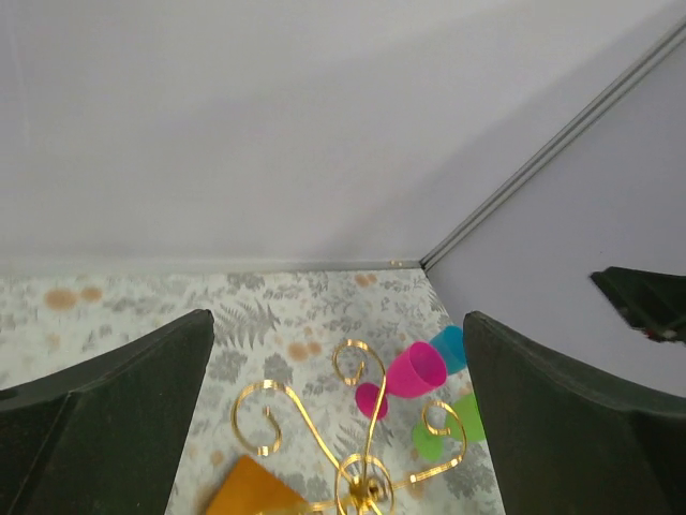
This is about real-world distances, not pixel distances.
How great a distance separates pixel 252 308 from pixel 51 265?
324 millimetres

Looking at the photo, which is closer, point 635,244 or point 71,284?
point 71,284

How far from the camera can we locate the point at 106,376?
86 millimetres

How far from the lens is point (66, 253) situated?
2.068 ft

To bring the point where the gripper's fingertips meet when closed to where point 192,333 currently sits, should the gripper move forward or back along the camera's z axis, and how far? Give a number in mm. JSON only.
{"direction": "back", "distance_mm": 20}

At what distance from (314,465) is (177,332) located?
62.4 centimetres

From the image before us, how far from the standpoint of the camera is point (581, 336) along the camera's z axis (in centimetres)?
93.7

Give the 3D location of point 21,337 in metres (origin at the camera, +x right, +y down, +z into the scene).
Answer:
(-0.432, 0.099, 0.549)

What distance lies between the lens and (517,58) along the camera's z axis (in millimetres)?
681

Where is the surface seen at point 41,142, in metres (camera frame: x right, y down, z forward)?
(-0.347, -0.137, 0.470)

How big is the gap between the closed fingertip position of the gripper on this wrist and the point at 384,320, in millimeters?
836

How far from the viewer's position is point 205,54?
18.22 inches

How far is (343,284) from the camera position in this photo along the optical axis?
0.970 metres

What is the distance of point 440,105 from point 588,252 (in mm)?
505

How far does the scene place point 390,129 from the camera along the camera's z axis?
0.698 meters

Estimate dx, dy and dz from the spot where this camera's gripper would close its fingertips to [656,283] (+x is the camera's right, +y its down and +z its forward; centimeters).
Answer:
(33.0, 0.3, 28.4)

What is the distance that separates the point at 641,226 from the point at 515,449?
0.940 meters

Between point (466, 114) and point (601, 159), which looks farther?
point (601, 159)

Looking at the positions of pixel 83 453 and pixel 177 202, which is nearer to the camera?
pixel 83 453

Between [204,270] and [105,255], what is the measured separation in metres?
0.168

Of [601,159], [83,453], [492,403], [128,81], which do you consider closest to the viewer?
[83,453]

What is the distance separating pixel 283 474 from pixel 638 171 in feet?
2.926

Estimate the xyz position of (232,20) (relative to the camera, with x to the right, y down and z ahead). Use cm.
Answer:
(-12.3, -26.0, 44.5)

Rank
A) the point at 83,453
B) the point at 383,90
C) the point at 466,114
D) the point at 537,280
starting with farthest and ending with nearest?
the point at 537,280 → the point at 466,114 → the point at 383,90 → the point at 83,453

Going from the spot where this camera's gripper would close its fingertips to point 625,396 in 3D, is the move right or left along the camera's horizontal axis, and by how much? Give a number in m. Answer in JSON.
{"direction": "right", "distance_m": 0.054}

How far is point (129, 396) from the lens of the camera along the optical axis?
9.1 centimetres

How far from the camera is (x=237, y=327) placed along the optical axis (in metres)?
0.743
